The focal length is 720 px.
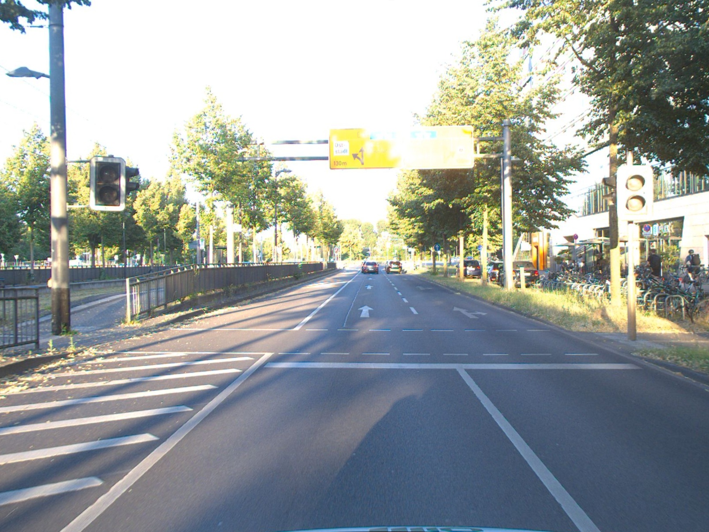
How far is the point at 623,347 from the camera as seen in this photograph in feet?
40.5

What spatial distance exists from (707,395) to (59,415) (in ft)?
23.1

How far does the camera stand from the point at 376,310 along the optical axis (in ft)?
70.3

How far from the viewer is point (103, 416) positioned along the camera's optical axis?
23.5 ft

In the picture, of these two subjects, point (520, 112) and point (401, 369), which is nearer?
point (401, 369)

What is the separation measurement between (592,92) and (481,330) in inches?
228

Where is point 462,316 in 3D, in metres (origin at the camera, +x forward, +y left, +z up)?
(19.26, -2.93, -1.30)

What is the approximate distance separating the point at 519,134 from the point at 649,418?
28.6m

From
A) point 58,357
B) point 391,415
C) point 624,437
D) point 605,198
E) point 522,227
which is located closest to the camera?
point 624,437

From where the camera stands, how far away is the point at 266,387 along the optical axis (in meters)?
8.56

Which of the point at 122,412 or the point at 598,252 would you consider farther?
the point at 598,252

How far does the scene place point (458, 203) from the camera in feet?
144

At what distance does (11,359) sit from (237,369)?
315 cm

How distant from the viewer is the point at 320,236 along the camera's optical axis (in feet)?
252

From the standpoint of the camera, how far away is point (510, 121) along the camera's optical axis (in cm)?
3146

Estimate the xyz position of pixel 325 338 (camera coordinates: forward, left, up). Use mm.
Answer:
(13886, 559, -1336)

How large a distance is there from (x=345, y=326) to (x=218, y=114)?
13.7 metres

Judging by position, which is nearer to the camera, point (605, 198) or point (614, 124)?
point (605, 198)

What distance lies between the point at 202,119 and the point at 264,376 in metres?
18.5

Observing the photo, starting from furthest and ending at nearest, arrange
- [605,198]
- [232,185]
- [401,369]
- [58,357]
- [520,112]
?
[520,112]
[232,185]
[605,198]
[58,357]
[401,369]

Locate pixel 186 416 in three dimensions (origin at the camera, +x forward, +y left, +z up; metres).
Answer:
(7.23, 1.67, -1.42)

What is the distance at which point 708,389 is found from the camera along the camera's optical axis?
8.49 metres

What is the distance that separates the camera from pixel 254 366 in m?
10.3
